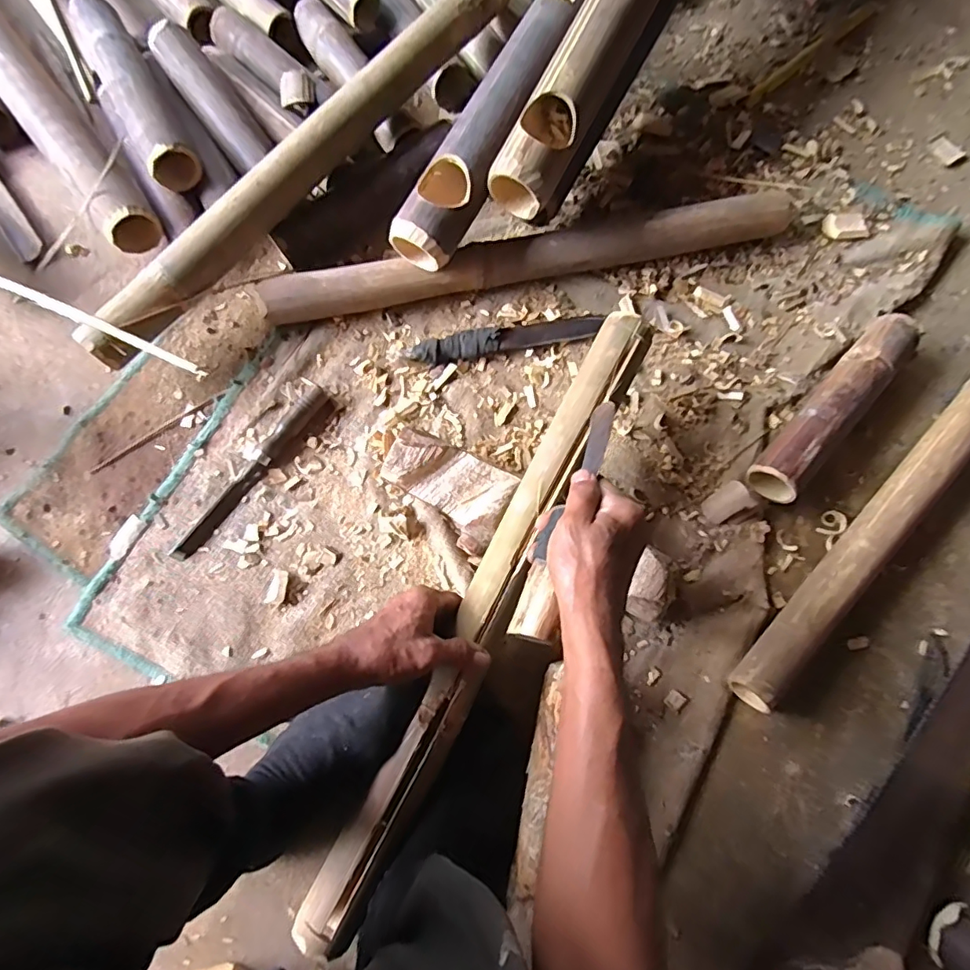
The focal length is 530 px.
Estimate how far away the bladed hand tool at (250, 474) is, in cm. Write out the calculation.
Edges: (323, 389), (177, 559)
Real size parallel to the image plane ≈ 25.5 cm
Size in the image = √((323 − 177)² + (559 − 389)²) = 224 px
Distance = focal length × real size ÷ size in the image = 530 × 25.5 ÷ 224 = 60.3 cm
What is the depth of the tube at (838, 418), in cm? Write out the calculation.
Edges: (909, 316), (761, 498)
Real size parallel to the image plane ≈ 27.2 cm
Size in the image = √((909 − 761)² + (498 − 316)²) = 235 px
Distance = focal length × real size ÷ size in the image = 530 × 27.2 ÷ 235 = 61.3 cm
